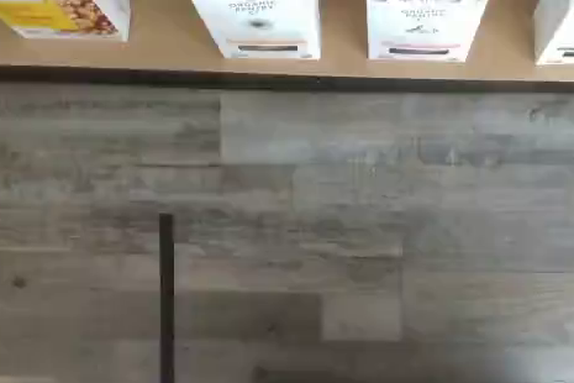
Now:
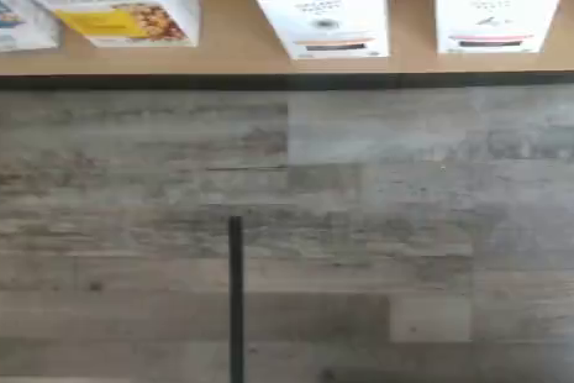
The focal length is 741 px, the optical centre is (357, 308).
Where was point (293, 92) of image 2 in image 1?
[225, 90]
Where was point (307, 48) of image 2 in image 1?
[241, 48]
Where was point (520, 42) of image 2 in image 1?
[447, 51]
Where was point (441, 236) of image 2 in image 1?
[372, 237]
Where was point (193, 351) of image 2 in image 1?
[121, 349]
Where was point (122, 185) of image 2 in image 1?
[49, 180]
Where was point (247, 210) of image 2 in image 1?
[178, 208]
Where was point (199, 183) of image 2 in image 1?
[128, 179]
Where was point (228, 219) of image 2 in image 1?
[159, 216]
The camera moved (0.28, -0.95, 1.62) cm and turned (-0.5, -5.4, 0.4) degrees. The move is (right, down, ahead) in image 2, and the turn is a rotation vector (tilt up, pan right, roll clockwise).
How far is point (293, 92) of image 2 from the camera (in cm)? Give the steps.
In image 1: (225, 90)
Lens distortion: small
With the camera's turn undone = (225, 90) rotated by (0.5, 5.4, -0.4) degrees = (294, 86)
Parallax in y = 86 - 92 = -6 px, too small to triangulate
Depth ~ 99.3 cm
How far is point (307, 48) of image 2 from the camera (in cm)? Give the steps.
In image 1: (241, 48)
Lens distortion: small
With the camera's turn undone = (241, 48) rotated by (0.5, 5.4, -0.4) degrees = (310, 44)
Parallax in y = 44 - 48 = -4 px, too small to triangulate
Depth ~ 87.7 cm
